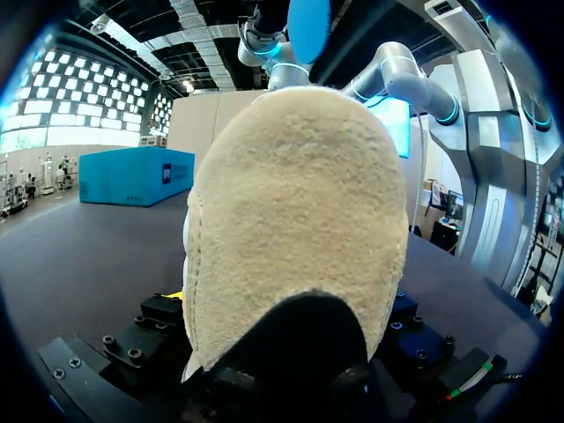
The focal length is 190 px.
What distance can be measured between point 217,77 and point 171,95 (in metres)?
1.930

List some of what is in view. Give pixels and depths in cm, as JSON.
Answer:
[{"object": "shoe", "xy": [294, 229], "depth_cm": 4.6}]

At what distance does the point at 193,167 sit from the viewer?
66.6 cm

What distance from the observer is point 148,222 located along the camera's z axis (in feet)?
0.877

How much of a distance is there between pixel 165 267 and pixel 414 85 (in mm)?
621

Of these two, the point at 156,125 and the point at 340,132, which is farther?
the point at 156,125

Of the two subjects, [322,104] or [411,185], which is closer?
[322,104]

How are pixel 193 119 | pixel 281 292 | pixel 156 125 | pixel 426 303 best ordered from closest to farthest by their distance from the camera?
pixel 281 292 < pixel 426 303 < pixel 193 119 < pixel 156 125

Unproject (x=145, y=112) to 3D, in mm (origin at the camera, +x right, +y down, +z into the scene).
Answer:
(-4493, -3466, 4291)

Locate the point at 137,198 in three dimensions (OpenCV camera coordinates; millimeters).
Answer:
(-338, -41, 344)

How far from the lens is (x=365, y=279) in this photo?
4.7 centimetres

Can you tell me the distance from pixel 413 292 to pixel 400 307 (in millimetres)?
133

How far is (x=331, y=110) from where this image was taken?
0.046 meters

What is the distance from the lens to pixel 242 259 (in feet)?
0.153

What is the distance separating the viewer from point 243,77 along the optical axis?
485.2 cm

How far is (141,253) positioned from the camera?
6.78 inches

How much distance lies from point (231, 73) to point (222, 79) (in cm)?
41.1

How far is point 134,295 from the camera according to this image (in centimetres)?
10.8
